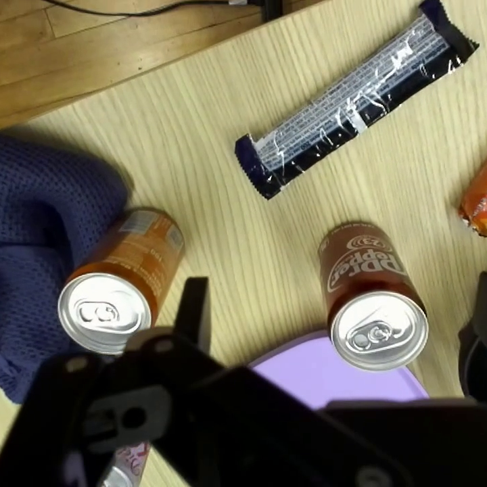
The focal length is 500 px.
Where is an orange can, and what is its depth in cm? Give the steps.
Location: (115, 291)
Edge pixels: (92, 253), (158, 310)
Size in pixels = √((158 - 92)² + (310 - 253)²) = 87 px
Real size ≈ 5.3 cm
Distance = focal length · real size / size in pixels = 500 · 5.3 / 87 = 30.5 cm
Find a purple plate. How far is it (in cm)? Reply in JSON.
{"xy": [304, 366], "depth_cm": 40.4}
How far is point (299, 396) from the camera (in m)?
0.42
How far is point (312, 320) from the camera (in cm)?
39.6
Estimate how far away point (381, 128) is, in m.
0.33
